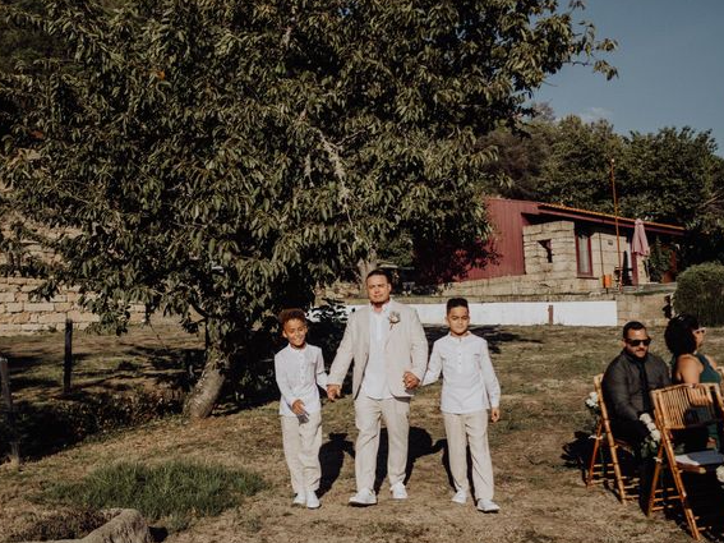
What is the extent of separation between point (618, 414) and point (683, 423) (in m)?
0.59

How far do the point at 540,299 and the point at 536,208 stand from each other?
8.22m

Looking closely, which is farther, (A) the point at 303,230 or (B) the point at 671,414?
(A) the point at 303,230

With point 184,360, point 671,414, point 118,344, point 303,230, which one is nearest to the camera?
point 671,414

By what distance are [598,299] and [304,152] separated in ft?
51.7

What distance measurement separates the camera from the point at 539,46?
13.6 meters

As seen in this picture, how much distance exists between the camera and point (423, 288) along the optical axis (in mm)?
32791

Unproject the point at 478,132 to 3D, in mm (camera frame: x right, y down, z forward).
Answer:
(2707, -3247, 15135)

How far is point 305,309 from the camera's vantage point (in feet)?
36.7

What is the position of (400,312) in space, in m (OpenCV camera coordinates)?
(0.36, 0.38, 6.03)

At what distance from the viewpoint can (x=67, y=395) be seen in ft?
34.6

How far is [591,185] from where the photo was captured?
42.7m

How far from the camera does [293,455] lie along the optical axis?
6.00m

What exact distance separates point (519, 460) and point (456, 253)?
25087 mm

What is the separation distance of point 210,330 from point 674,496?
723cm

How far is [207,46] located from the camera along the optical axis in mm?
9887

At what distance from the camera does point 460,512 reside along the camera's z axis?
568 cm

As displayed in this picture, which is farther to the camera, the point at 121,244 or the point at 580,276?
the point at 580,276

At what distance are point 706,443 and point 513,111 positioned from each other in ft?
35.1

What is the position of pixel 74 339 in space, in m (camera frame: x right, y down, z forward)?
(-8.97, 2.11, 19.99)

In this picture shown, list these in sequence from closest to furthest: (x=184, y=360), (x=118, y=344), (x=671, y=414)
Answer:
(x=671, y=414) → (x=184, y=360) → (x=118, y=344)

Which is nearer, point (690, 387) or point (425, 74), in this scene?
point (690, 387)

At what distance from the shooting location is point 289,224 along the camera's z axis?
8.89m
